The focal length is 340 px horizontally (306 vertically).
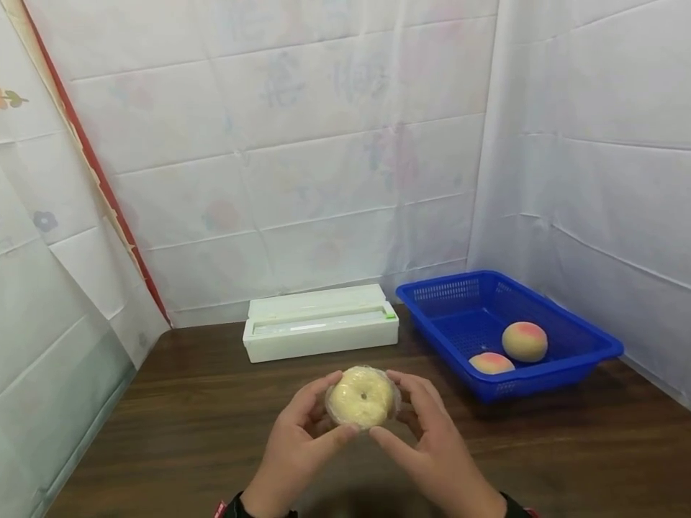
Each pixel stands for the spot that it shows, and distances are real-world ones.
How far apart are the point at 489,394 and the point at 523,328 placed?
0.608 ft

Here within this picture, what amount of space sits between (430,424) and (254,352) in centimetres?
45.9

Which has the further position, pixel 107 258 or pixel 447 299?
pixel 447 299

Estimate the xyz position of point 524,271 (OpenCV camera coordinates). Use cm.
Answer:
(47.7, 3.8, 95.3)

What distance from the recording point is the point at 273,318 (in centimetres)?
79.1

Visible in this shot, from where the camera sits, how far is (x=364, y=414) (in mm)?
386

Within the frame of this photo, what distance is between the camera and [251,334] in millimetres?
740

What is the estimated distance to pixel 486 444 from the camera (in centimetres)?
54.8

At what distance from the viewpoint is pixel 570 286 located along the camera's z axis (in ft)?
2.598

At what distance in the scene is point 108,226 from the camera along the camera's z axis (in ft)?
2.460

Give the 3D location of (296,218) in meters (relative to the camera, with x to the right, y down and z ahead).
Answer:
(-0.119, -0.108, 0.811)

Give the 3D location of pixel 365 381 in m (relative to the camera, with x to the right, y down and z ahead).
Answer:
(0.024, 0.165, 0.414)

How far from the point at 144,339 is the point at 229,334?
21.0cm

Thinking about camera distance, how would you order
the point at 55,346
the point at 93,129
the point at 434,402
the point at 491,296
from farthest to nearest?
the point at 491,296, the point at 93,129, the point at 55,346, the point at 434,402

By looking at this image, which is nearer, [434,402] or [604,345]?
[434,402]

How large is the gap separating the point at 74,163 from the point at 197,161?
0.829 ft

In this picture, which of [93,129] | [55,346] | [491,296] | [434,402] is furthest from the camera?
[491,296]

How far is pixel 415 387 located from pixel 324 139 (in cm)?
58.9

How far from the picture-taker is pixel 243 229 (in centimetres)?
81.0

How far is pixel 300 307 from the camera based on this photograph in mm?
824

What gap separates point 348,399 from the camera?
1.311 feet

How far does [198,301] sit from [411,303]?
0.552 meters

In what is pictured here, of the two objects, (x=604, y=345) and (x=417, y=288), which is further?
(x=417, y=288)
